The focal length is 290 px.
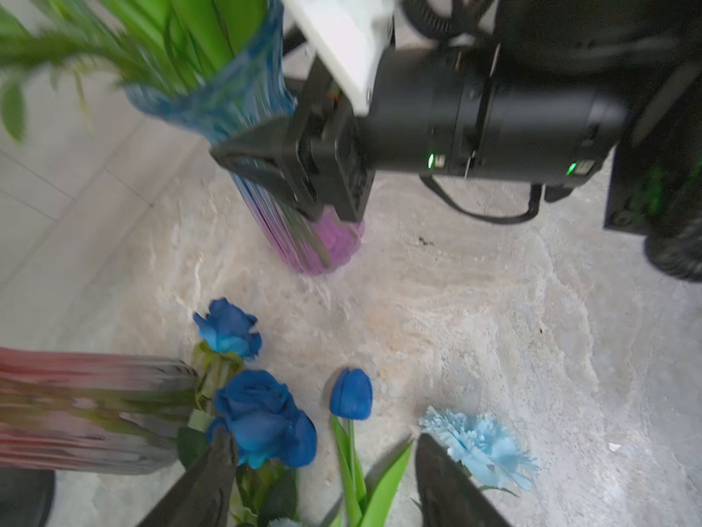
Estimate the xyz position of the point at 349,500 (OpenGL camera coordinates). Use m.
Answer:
(-0.001, -0.177, -0.230)

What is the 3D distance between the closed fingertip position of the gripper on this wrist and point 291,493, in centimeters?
19.7

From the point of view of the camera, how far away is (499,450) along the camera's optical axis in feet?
0.640

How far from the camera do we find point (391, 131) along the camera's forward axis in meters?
0.143

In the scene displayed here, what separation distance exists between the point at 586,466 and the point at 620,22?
0.256m

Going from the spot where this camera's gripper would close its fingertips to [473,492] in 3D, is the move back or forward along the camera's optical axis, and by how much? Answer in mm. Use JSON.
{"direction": "back", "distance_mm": 26}

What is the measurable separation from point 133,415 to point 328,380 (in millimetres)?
170

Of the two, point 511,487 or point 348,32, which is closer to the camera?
point 348,32

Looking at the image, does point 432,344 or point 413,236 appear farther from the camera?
point 413,236

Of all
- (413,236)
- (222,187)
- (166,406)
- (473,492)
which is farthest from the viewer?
(222,187)

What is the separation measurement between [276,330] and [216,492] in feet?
0.821

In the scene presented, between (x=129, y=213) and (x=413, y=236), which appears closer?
(x=413, y=236)

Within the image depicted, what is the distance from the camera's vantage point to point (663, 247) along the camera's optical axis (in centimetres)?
12.1

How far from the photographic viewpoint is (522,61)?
120 mm

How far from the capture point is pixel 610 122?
120mm

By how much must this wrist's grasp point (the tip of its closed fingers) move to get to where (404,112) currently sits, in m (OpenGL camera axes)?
(0.031, 0.117, -0.045)

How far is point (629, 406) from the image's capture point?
0.232 metres

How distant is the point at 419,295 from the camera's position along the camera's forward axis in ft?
0.982

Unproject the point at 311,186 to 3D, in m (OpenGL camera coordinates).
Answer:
(-0.022, 0.038, -0.157)

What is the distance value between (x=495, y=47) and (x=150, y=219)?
484mm

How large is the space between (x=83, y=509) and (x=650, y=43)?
0.520 meters

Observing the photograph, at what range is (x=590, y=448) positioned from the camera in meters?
0.227

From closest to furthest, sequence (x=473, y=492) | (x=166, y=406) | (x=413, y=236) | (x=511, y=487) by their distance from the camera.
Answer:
1. (x=473, y=492)
2. (x=511, y=487)
3. (x=166, y=406)
4. (x=413, y=236)

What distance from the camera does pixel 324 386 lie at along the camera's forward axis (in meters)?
0.283

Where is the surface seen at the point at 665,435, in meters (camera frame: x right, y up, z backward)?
(0.220, -0.113, -0.222)

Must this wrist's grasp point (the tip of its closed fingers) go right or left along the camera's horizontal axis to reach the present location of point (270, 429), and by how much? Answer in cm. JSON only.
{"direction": "left", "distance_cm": 5.4}

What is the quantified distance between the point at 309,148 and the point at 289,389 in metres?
0.229
